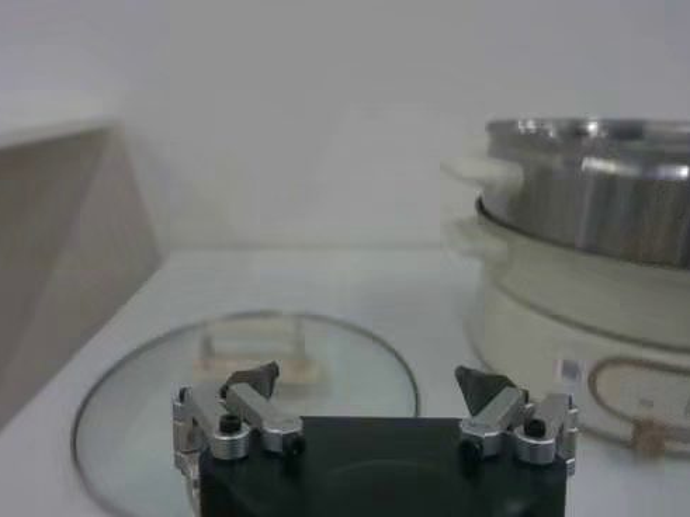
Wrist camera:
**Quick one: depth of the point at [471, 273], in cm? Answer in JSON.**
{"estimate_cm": 62.5}

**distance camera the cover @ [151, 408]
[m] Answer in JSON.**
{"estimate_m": 0.387}

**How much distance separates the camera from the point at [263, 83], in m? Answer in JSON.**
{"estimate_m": 0.642}

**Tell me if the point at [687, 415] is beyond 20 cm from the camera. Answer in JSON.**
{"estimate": true}

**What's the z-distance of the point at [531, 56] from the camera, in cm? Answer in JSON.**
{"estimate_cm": 62.3}

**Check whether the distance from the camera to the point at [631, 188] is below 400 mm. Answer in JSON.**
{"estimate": true}

